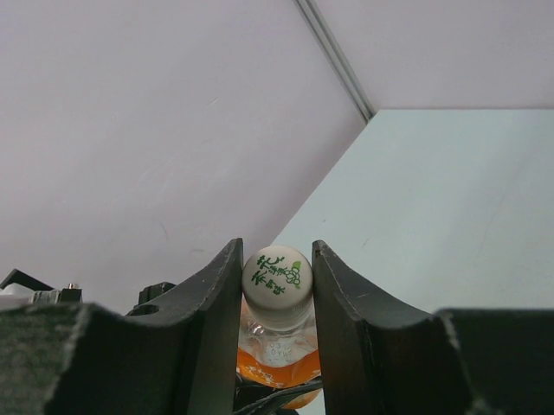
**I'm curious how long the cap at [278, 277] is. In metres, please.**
0.033 metres end to end.

